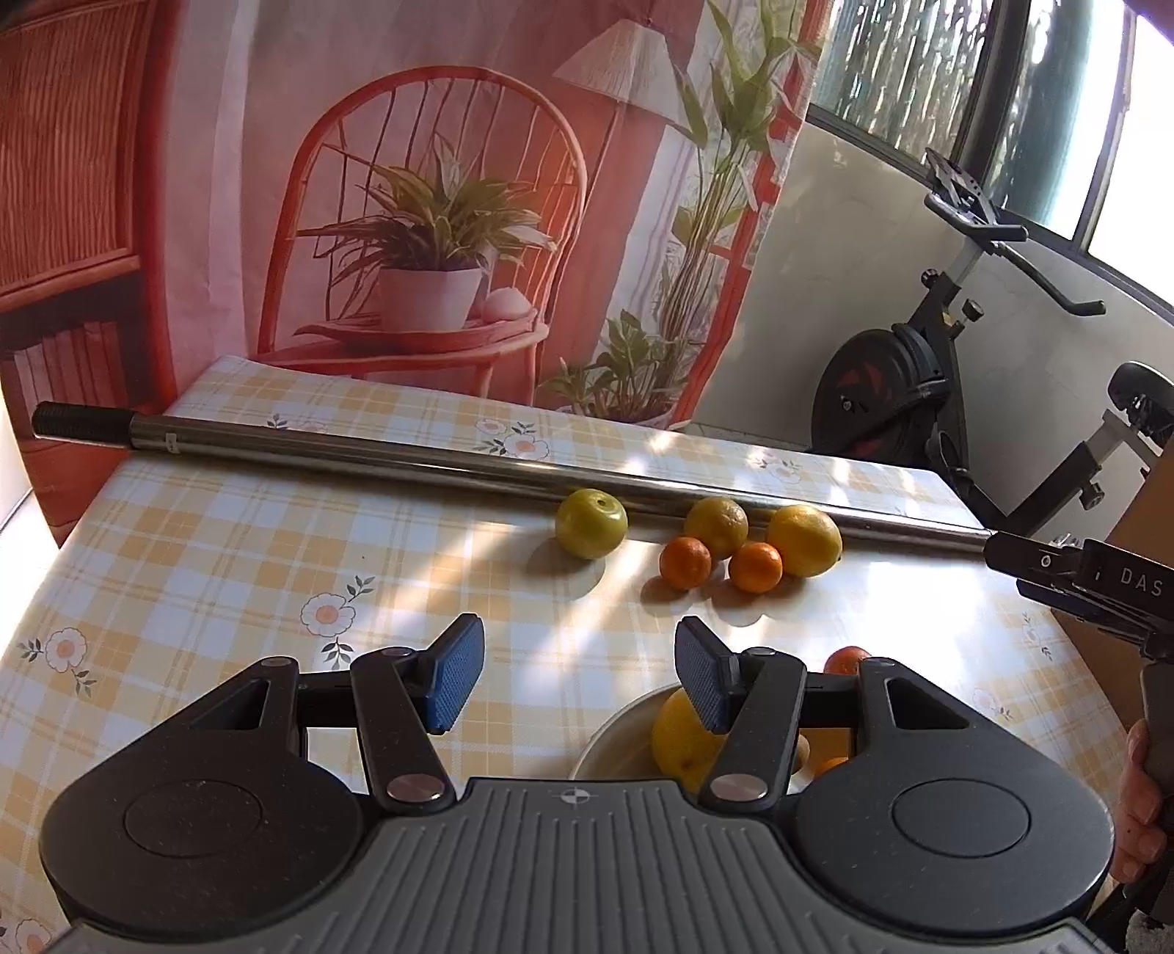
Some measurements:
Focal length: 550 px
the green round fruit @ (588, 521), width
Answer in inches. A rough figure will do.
2 in

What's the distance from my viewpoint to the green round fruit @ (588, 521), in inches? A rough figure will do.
14 in

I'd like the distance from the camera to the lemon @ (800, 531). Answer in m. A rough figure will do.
0.38 m

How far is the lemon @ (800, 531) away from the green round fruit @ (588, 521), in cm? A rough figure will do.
16 cm

